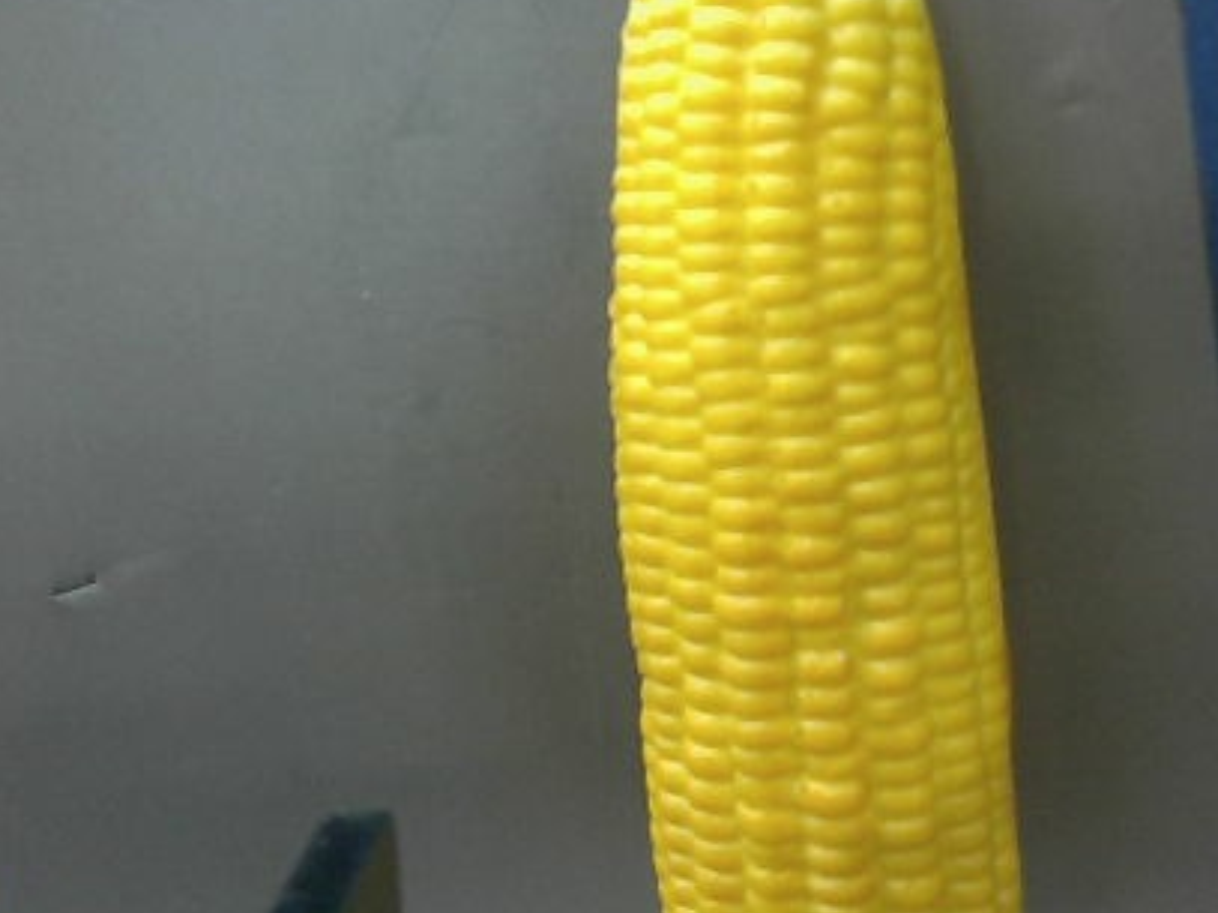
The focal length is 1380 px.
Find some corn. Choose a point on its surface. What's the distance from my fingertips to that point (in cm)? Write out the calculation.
Where the fingertips would meet: at (809, 840), depth ≈ 16.0 cm
Corn: at (809, 564), depth ≈ 15.8 cm
Forward = object depth - fingertip depth = 15.8 - 16.0 = -0.2 cm
Right of the fingertips ≈ 0.0 cm
Down from the fingertips ≈ -3.2 cm
Distance = √(forward² + right² + down²) = √((-0.2)² + 0.0² + (-3.2)²) = 3.2 cm
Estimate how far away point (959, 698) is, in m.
0.17
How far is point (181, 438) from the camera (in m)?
0.23
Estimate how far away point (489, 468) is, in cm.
21.7
